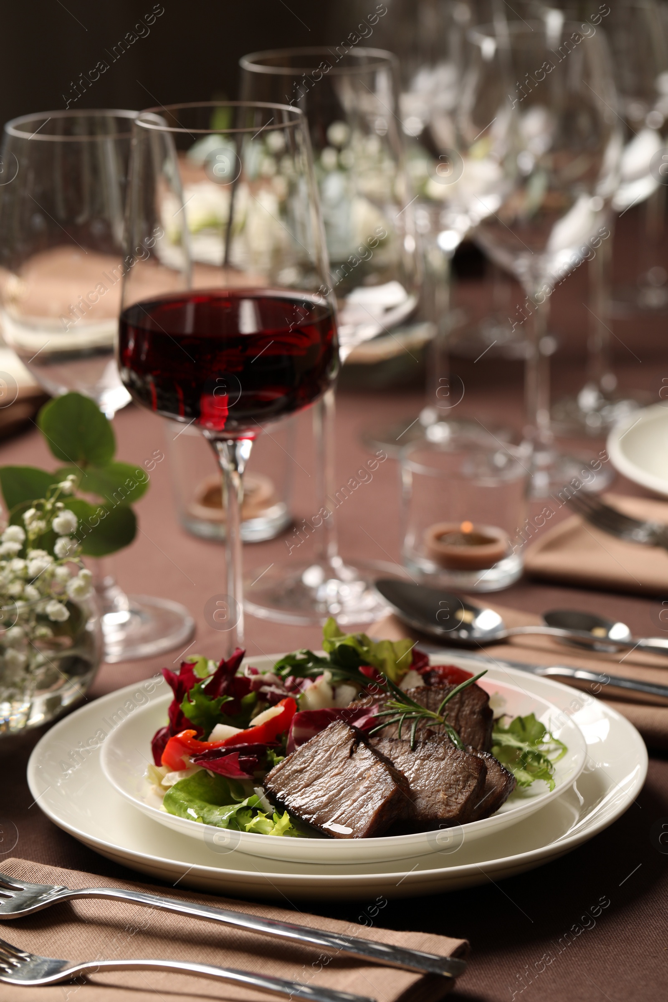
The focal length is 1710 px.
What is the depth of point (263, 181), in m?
0.711
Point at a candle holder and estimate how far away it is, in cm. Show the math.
Pixel: (463, 512)
Endpoints: (455, 434), (471, 590)
Size in the image = sqrt((471 - 455)^2 + (590 - 434)^2) = 157 px
True size ≈ 7.9 cm
Distance = focal length * true size / size in the image = 1710 * 7.9 / 157 = 86.0 cm
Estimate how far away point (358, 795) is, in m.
0.580
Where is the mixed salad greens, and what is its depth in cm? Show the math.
Pixel: (294, 712)
Endpoints: (153, 745), (532, 715)
Size in the image = sqrt((532 - 153)^2 + (745 - 715)^2) = 380 px
True size ≈ 14.2 cm
Distance = focal length * true size / size in the image = 1710 * 14.2 / 380 = 63.9 cm
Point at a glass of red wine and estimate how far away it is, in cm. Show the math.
Pixel: (226, 286)
Endpoints: (218, 105), (239, 642)
Size in the image = sqrt((239 - 218)^2 + (642 - 105)^2) = 537 px
True size ≈ 22.1 cm
Distance = focal length * true size / size in the image = 1710 * 22.1 / 537 = 70.4 cm
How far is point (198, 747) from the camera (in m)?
0.626
